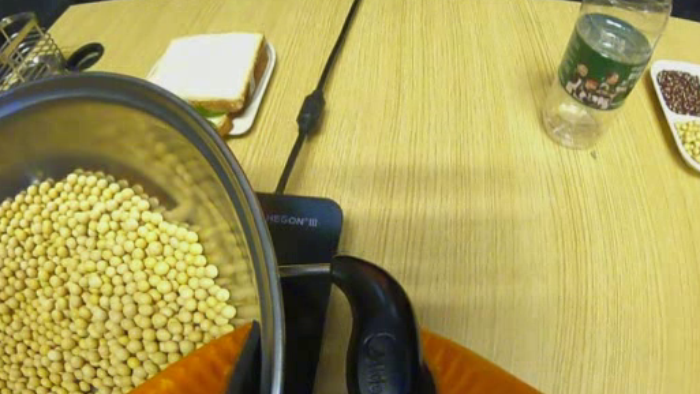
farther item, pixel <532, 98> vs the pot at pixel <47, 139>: pixel <532, 98>
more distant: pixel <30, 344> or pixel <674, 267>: pixel <674, 267>
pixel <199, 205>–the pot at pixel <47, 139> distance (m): 0.097
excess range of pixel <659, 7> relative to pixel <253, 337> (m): 0.066
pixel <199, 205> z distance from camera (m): 0.182
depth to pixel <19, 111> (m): 0.167
